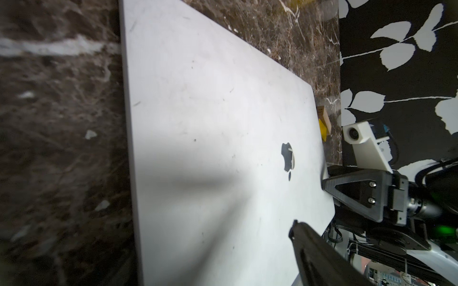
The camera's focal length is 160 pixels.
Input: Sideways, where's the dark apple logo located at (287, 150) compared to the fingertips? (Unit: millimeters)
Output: 68mm to the right or so.
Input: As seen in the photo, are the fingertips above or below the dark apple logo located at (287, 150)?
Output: The fingertips appear below the dark apple logo located at (287, 150) in the photo.
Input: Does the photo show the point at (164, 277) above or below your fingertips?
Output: The point at (164, 277) appears below the fingertips in the photo.
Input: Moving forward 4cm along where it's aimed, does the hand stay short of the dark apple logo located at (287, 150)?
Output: Yes.
